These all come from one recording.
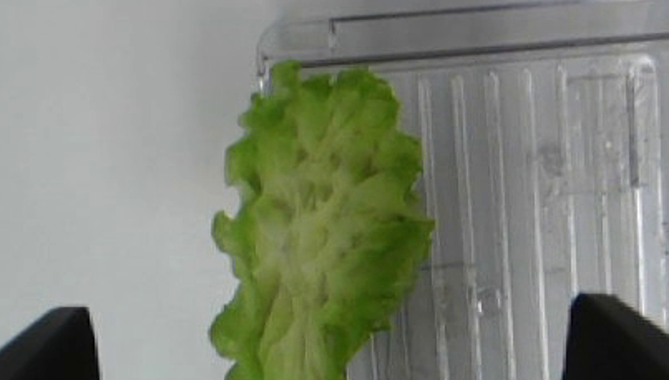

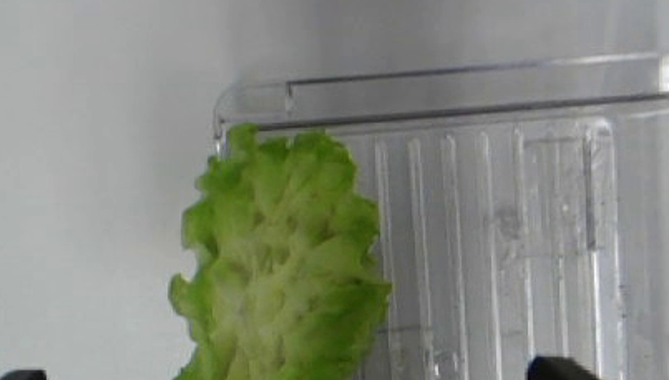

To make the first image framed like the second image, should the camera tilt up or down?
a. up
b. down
a.
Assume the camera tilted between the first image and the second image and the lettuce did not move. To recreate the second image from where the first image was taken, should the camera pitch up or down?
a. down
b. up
b.
